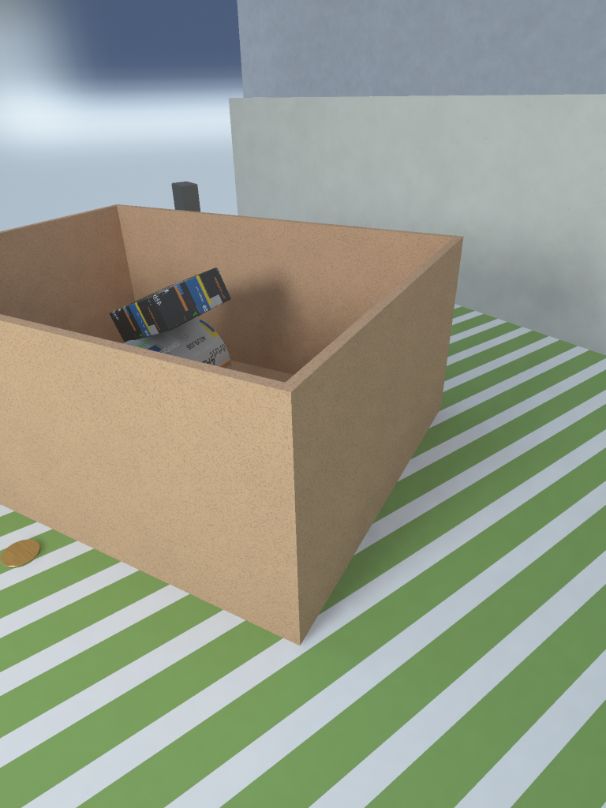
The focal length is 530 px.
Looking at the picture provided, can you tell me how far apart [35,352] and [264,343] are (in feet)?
1.048

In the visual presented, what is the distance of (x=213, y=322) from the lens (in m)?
0.618

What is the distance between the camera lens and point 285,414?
0.229 metres

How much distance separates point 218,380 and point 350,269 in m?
0.302

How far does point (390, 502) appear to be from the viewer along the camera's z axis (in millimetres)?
414

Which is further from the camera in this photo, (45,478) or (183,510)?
(45,478)

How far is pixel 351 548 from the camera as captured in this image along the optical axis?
35.9 centimetres

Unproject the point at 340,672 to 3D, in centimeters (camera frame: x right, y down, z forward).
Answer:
(2.1, 14.9, 29.4)

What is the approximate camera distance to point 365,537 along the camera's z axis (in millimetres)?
382

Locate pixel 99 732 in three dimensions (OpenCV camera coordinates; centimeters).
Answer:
(-10.4, 16.7, 26.8)

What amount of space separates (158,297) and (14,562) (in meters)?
0.218

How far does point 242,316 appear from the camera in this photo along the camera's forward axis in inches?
23.37

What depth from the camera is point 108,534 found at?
357 mm

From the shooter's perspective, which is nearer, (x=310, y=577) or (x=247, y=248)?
(x=310, y=577)

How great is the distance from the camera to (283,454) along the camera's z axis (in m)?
0.241

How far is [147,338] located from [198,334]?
0.157 ft

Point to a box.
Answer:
(170,306)
